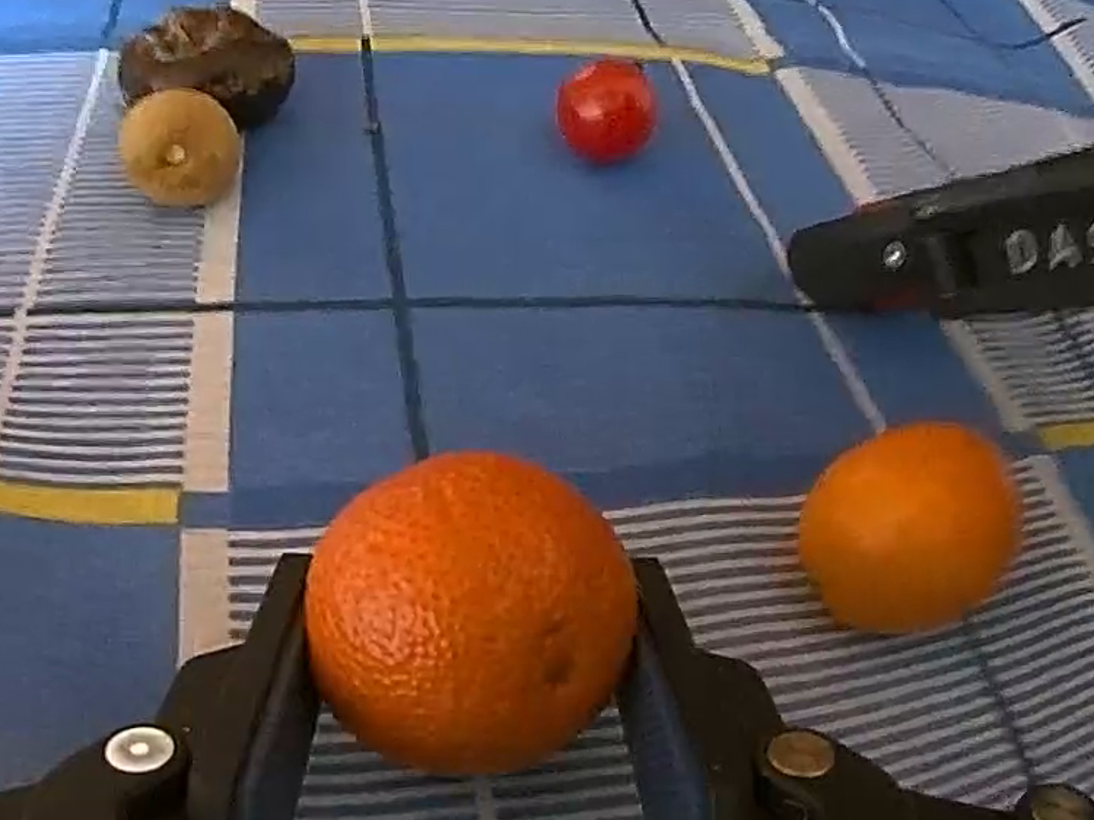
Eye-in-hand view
1. How wide does the orange at <468, 607> measure in cm? Reply in plain English.
My estimate is 3.7 cm.
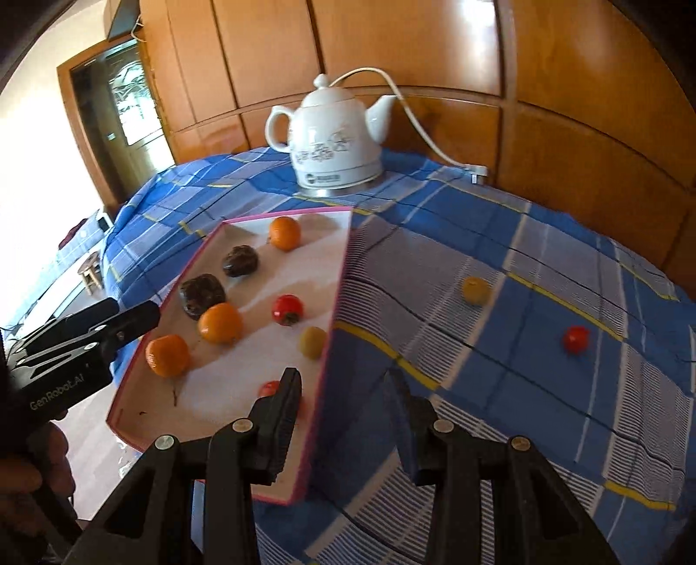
2. How wide does the red tomato at <288, 310> measure in cm? Reply in plain English.
My estimate is 2.6 cm.
